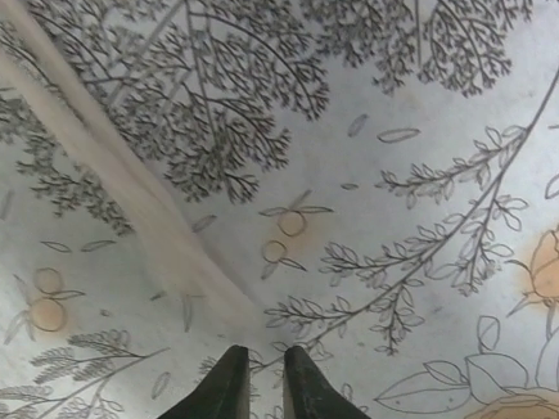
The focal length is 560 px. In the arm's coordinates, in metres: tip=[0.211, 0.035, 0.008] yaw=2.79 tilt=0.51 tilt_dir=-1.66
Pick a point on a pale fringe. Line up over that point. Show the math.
Pale fringe: at (189, 276)
Where the gripper would land: (269, 346)
Error right in the picture ~ -0.021 m
Error up in the picture ~ 0.020 m
Picture right, in the arm's axes = (cos(yaw), sin(yaw)) = (cos(2.79), sin(2.79)) = (-0.939, 0.344)
Picture up, in the arm's axes = (-sin(yaw), cos(yaw)) = (-0.344, -0.939)
Move = error right * picture right + error up * picture up = -0.021 * (-0.939, 0.344) + 0.020 * (-0.344, -0.939) = (0.013, -0.026) m
Goal = tip + move = (0.211, 0.035) + (0.013, -0.026) = (0.224, 0.009) m
Length of the move = sqrt(0.013**2 + (-0.026)**2) = 0.029 m
Lined up to begin with (within 0.02 m)? 0.029 >= 0.02, so no
